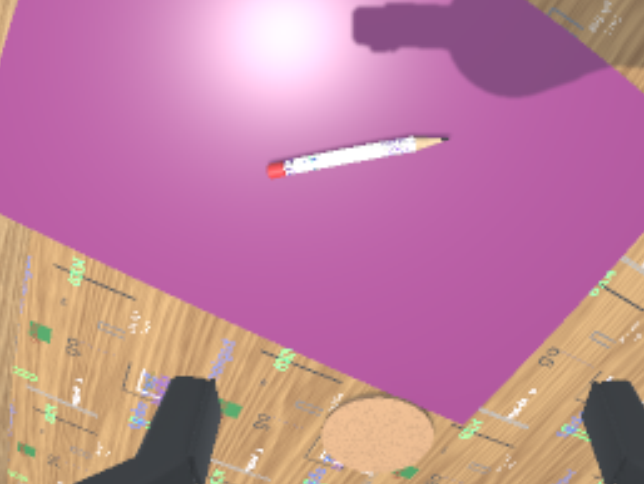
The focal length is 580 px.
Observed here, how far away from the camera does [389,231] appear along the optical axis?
0.374m

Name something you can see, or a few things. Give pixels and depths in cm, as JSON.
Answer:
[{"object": "pencil", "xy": [349, 156], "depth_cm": 34.2}, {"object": "coaster", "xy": [377, 432], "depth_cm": 45.8}]

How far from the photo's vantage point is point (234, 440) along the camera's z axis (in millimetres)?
483

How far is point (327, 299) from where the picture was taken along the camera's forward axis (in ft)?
1.320

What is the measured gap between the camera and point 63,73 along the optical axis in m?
0.333

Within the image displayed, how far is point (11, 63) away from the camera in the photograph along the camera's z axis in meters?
0.330

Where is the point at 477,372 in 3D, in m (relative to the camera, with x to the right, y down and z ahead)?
(0.118, 0.098, 0.426)

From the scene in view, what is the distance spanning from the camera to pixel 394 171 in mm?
354

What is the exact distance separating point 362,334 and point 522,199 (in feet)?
0.489

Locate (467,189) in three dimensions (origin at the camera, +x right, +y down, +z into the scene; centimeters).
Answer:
(9.0, -3.4, 35.5)

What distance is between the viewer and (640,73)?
31.0 centimetres

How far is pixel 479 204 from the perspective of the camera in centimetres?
36.0
